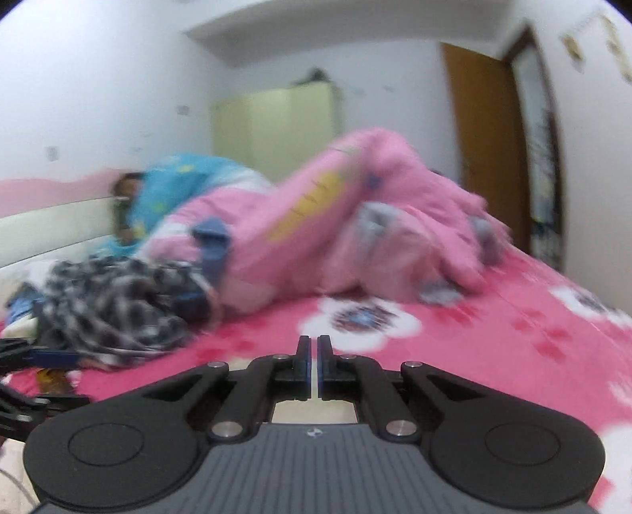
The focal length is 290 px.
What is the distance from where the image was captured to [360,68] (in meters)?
2.429

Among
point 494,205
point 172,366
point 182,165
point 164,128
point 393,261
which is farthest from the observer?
point 494,205

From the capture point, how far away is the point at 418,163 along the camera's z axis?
31.55 inches

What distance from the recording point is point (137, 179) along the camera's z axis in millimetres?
1260

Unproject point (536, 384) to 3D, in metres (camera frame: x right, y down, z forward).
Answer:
(0.306, 0.171, 0.298)

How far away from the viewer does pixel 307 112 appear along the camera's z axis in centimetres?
225.3

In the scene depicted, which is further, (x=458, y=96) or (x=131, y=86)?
(x=458, y=96)

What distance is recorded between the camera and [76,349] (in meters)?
0.431

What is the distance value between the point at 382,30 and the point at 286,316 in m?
2.958

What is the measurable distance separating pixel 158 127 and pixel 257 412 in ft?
7.320

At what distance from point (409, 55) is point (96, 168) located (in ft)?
9.023

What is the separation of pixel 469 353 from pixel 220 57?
3.153 meters

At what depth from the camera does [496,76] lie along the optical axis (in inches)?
78.72

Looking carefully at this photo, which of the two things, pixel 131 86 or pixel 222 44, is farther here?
pixel 222 44

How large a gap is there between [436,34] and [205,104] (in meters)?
2.317

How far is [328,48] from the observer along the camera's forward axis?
7.947 feet

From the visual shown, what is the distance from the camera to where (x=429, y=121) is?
7.802 feet

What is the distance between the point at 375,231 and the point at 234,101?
228.2cm

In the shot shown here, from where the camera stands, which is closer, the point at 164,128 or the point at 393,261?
the point at 393,261

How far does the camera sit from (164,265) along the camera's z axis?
63.1 centimetres

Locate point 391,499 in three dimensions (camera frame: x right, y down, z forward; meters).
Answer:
(0.013, 0.040, 0.036)

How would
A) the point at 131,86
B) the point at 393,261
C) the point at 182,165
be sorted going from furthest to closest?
the point at 131,86 → the point at 182,165 → the point at 393,261

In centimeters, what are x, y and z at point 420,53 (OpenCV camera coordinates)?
(100.6, -197.6, 225.6)
